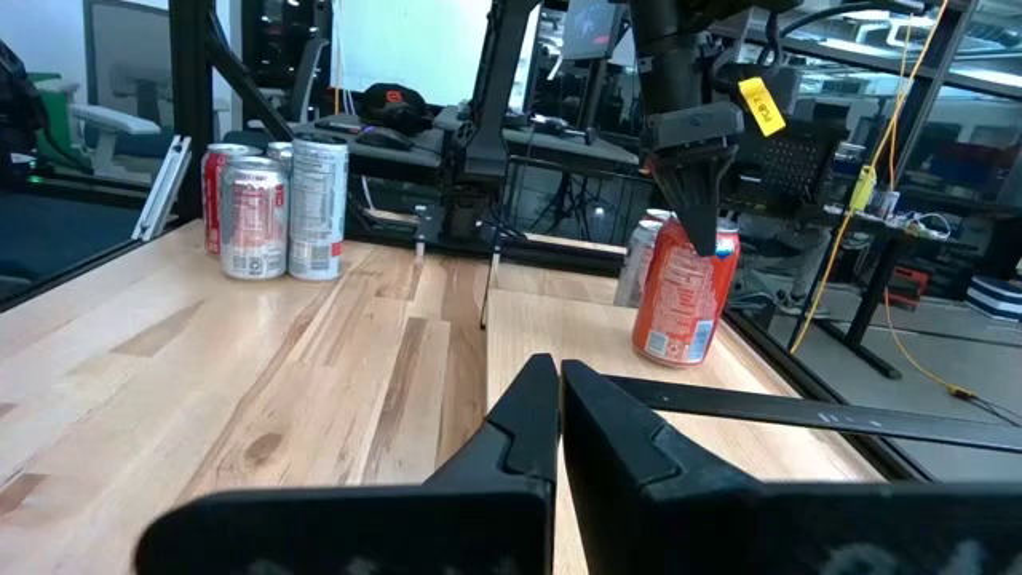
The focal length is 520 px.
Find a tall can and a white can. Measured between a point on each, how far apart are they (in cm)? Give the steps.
Tall can: at (690, 278), depth ≈ 42.0 cm
White can: at (316, 160), depth ≈ 52.8 cm
Difference in the image plane ≈ 36.7 cm
Depth difference = 52.8 - 42.0 = 10.8 cm
Distance = √(difference in the image plane² + depth difference²) = √(36.7² + 10.8²) = 38.3 cm
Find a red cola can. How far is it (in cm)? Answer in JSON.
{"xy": [221, 150], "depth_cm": 55.2}
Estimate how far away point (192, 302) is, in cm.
49.1
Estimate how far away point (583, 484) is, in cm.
8.3
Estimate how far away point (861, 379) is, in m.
2.75
